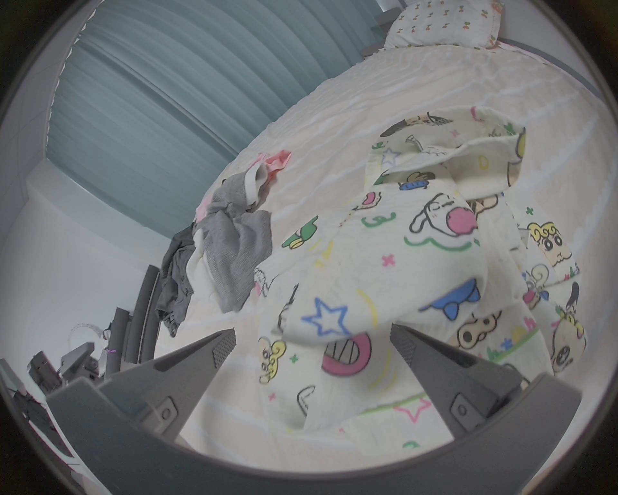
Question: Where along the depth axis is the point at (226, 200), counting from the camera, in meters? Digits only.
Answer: 0.338

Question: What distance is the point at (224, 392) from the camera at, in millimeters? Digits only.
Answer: 190

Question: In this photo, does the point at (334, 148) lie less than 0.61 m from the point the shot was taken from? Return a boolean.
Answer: True

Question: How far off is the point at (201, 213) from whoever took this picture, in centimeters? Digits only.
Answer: 44.5

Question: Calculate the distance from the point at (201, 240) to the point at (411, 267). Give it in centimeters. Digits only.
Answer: 34.8

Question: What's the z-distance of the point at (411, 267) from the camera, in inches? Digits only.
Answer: 3.0

